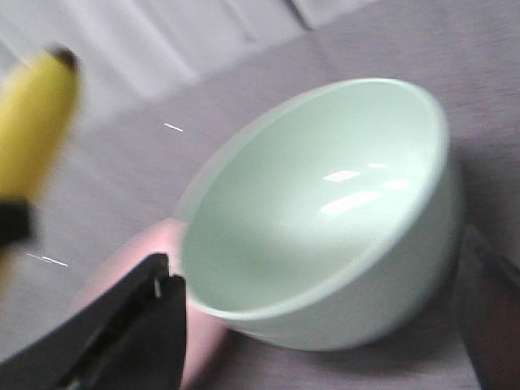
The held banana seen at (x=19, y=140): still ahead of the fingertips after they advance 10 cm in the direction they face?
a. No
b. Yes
b.
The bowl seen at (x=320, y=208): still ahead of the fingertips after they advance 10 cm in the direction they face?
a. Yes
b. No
a.
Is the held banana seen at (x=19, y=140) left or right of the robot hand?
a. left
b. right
a.
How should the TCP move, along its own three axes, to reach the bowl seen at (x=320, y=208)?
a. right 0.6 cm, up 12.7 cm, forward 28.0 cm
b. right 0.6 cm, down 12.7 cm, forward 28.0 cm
b.
